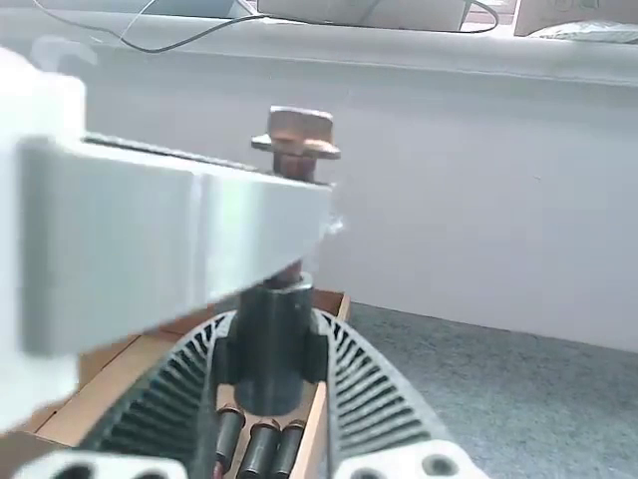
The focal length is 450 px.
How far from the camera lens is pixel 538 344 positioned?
16.87 inches

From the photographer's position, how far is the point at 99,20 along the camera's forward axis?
40.9cm

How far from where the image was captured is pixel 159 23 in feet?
1.301

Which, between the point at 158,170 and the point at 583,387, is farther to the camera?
the point at 583,387

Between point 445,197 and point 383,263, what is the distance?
0.092m

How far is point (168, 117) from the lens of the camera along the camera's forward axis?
1.536 feet

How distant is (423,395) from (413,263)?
5.61 inches

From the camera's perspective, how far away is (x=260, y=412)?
116 mm

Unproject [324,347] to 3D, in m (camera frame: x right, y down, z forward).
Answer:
(0.003, 0.029, 0.113)

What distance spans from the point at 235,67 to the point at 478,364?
349 millimetres

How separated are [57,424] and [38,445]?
97 millimetres

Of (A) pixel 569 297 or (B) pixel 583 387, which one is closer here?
(B) pixel 583 387

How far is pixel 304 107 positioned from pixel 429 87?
0.375 ft

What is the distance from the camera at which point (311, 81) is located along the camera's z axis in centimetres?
41.9

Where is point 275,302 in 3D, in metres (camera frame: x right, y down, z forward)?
(-0.009, 0.017, 0.109)

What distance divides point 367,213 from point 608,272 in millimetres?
223

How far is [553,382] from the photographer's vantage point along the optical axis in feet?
1.234

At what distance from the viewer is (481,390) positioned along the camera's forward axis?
36.0cm

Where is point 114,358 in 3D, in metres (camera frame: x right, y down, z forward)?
(-0.160, 0.102, 0.368)

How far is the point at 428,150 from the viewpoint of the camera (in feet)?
1.364

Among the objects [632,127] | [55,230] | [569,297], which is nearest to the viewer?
[55,230]

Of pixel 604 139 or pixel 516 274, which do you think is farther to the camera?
pixel 516 274

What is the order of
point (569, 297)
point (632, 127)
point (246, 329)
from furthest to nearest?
point (569, 297) > point (632, 127) > point (246, 329)
